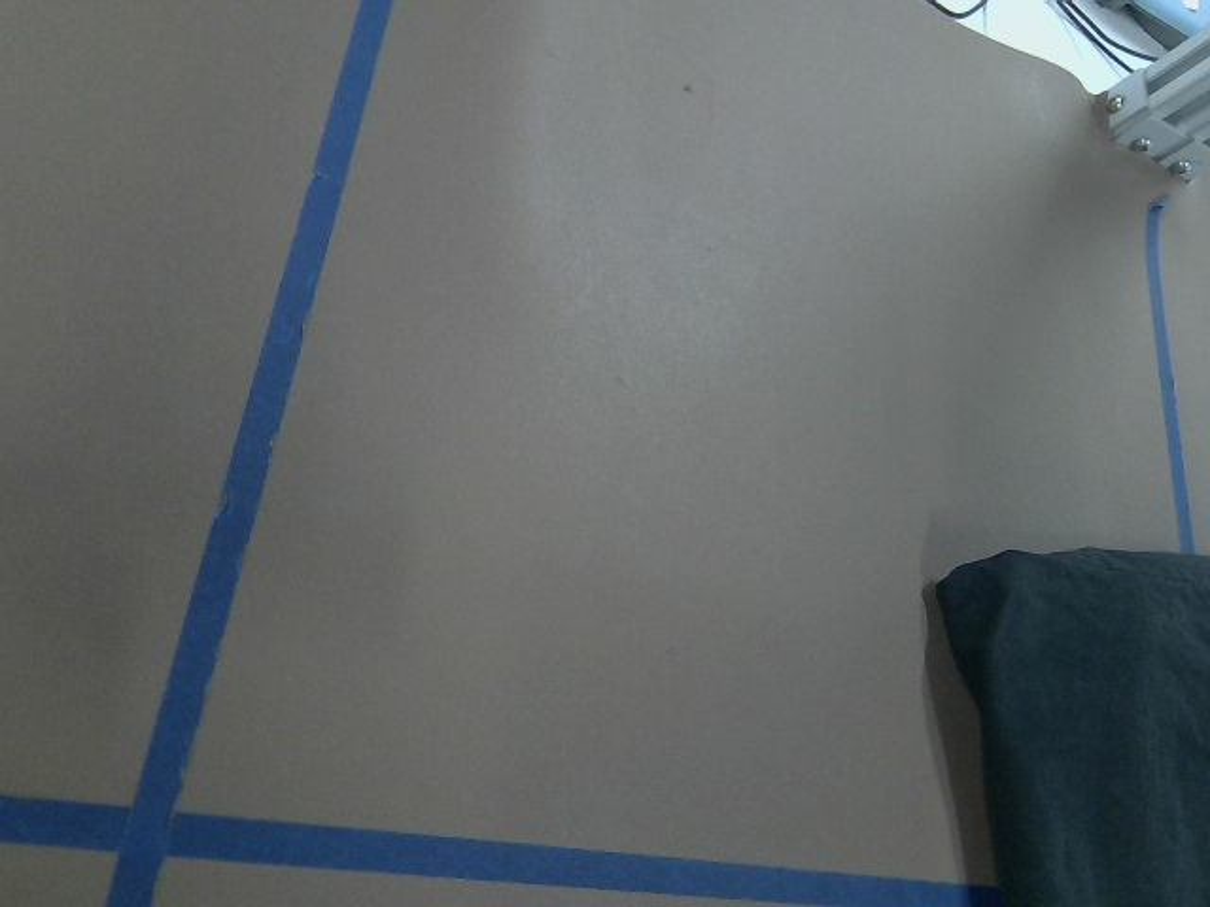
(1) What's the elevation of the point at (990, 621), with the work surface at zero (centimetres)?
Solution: Its height is 1.8 cm.
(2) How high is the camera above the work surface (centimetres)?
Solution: It's 24.8 cm up.
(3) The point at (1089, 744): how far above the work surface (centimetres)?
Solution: It's 1.9 cm up.
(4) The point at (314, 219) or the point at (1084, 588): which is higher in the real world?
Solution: It's the point at (1084, 588).
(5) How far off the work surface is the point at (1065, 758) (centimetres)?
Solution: It's 1.8 cm up.
